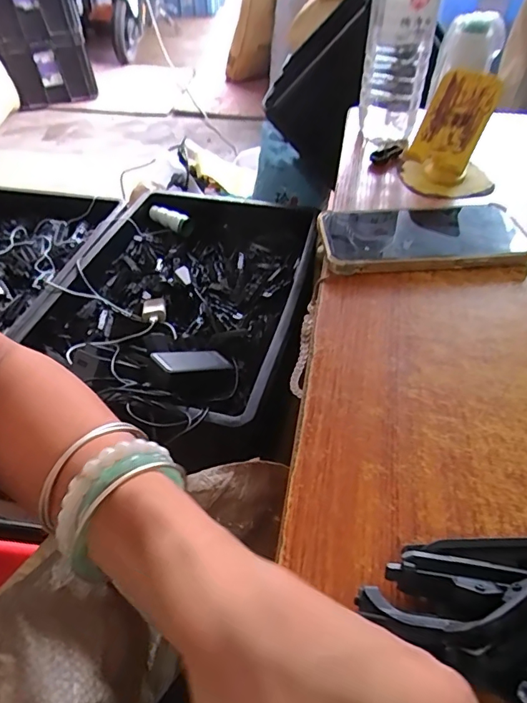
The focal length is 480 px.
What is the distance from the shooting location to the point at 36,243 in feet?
3.33

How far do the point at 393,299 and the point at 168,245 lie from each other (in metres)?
0.74

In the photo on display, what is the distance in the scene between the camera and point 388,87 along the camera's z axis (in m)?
0.52

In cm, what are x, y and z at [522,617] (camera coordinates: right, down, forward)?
(9.8, 10.1, 18.0)

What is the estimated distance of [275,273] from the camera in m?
0.94

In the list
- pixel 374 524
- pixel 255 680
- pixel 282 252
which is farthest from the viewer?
pixel 282 252

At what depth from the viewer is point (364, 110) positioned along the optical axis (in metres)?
0.56

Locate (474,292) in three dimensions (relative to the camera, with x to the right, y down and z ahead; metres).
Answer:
(0.165, -0.046, 0.372)

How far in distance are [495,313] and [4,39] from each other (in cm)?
271.6

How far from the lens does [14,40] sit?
7.249 ft

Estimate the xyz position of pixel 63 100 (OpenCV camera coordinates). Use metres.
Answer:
(-1.006, -1.260, 2.393)

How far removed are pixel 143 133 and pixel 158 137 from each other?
69mm

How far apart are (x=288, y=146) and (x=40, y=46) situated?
1.88 meters

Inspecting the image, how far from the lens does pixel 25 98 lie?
2387 mm

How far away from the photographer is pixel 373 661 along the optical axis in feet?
0.40

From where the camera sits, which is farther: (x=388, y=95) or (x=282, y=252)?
(x=282, y=252)

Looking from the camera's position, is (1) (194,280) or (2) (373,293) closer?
(2) (373,293)

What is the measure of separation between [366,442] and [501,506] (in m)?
0.07

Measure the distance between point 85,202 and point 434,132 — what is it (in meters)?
0.83

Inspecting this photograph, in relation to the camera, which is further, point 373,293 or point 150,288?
point 150,288

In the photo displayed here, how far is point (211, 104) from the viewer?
90.02 inches

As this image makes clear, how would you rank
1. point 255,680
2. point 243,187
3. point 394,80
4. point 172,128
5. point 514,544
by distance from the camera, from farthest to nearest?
point 172,128, point 243,187, point 394,80, point 514,544, point 255,680

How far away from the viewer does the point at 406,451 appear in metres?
0.27
